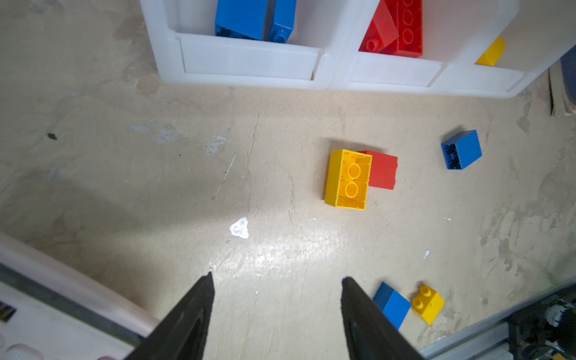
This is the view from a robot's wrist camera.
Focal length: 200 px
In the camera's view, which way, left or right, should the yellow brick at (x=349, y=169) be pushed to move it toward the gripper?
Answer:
left
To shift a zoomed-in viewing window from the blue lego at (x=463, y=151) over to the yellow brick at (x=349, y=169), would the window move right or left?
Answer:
left
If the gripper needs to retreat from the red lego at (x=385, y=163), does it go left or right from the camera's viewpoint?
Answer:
left
